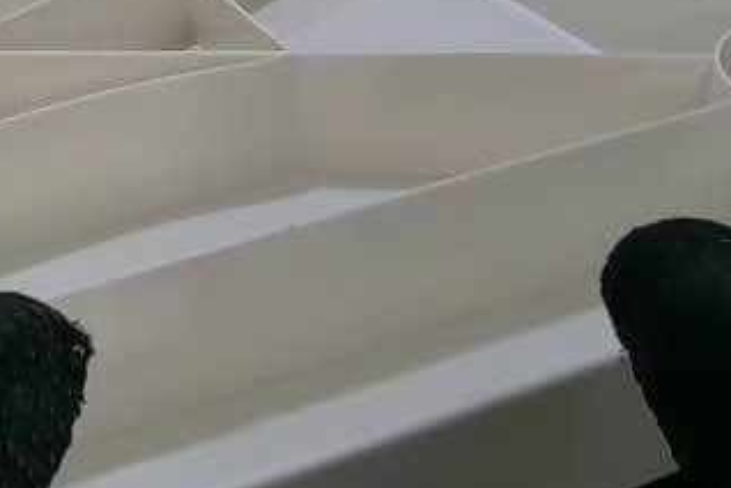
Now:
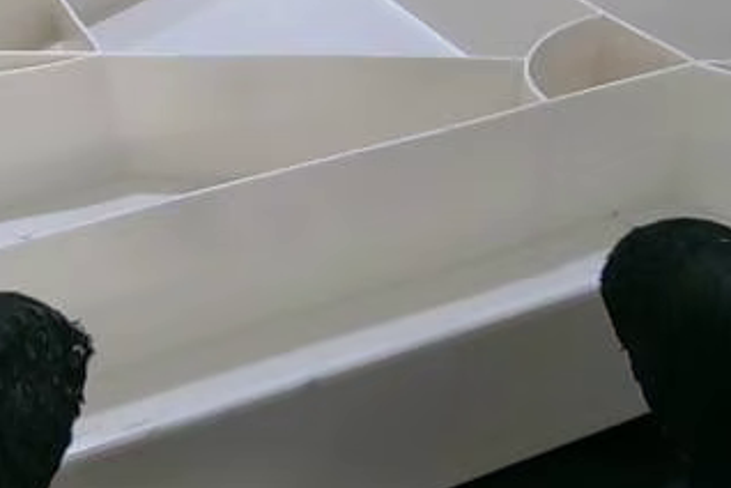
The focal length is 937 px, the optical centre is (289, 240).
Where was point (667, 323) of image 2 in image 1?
on the gripper
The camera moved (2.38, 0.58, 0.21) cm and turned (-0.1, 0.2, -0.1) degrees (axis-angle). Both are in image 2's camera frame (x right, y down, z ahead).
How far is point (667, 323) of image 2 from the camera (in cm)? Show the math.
In image 1: it moves with the camera, so can't triangulate
Depth ≈ 9.0 cm
